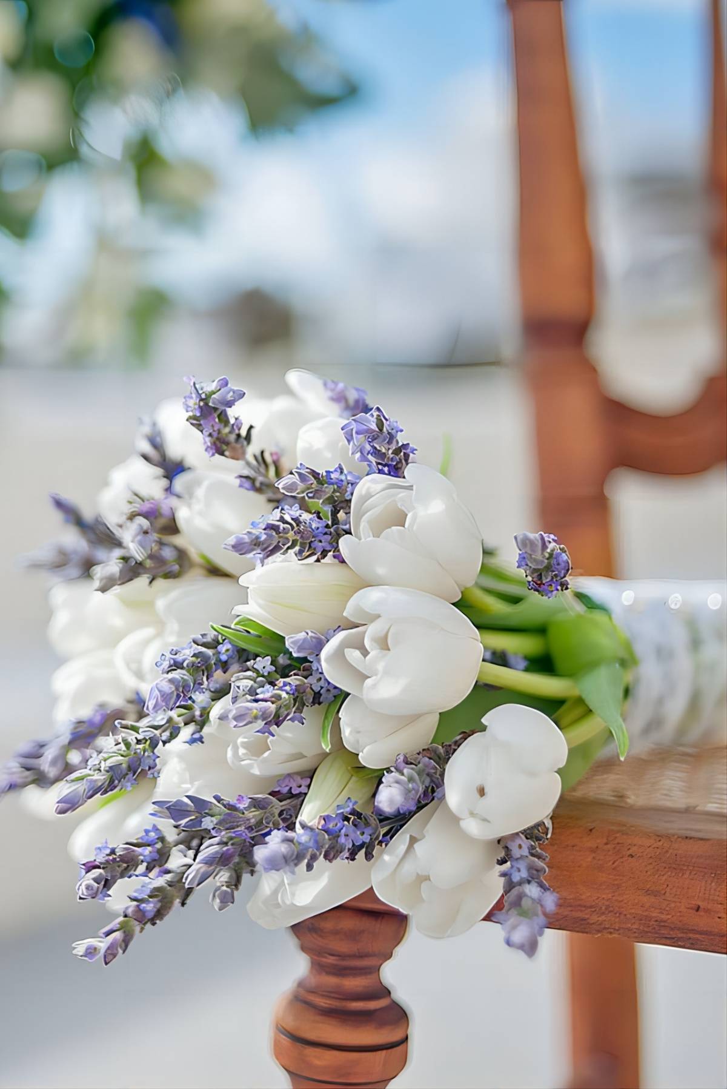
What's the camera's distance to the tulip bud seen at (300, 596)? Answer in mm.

Maybe 551mm.

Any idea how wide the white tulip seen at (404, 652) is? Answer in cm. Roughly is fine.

4cm, roughly.

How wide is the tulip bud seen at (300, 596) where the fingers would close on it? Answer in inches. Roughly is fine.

Just about 1in.

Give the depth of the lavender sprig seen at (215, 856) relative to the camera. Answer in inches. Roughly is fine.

The lavender sprig seen at (215, 856) sits about 21in away.

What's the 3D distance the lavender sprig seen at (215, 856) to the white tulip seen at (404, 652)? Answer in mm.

97mm or so.

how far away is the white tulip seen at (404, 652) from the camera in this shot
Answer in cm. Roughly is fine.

About 53cm from the camera.

